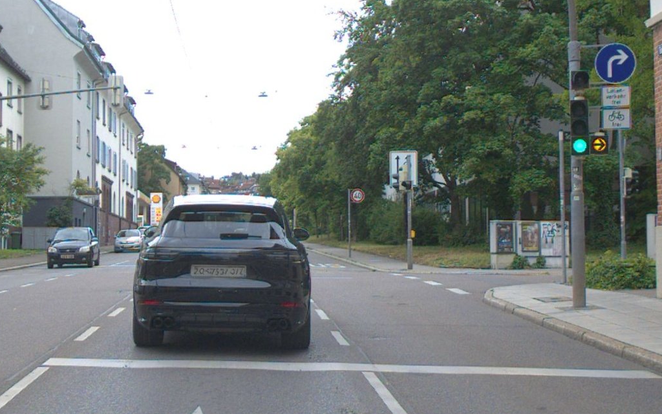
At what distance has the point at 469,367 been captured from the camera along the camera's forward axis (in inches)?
421

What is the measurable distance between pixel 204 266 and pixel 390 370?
2128mm

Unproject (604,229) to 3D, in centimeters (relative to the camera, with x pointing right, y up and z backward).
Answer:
(1113, -90, -4338)

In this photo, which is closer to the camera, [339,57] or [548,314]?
[548,314]

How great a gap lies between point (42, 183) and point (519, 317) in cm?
3902

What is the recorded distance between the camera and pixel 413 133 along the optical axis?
129ft

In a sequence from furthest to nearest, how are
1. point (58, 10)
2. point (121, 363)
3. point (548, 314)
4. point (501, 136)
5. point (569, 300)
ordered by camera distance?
point (58, 10) → point (501, 136) → point (569, 300) → point (548, 314) → point (121, 363)

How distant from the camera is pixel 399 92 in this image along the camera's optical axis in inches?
1590

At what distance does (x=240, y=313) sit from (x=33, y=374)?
2059 mm

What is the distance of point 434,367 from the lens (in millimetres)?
10562

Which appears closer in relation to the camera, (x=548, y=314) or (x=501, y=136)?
(x=548, y=314)

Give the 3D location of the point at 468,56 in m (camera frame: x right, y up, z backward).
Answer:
(5.01, 5.26, -38.58)

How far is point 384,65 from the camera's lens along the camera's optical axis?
4385 cm

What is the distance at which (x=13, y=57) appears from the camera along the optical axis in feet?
210

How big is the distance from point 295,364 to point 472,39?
31.6 m

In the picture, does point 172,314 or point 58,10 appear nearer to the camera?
point 172,314

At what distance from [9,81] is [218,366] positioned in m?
52.8

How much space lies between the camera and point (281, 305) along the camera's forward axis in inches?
422

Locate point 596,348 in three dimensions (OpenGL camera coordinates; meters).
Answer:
(3.13, -1.60, -12.56)

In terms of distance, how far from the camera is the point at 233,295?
10.7 meters

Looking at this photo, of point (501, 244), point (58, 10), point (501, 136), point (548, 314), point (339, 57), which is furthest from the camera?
point (58, 10)

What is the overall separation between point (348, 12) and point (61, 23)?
21.7 m

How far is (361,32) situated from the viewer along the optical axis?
50537mm
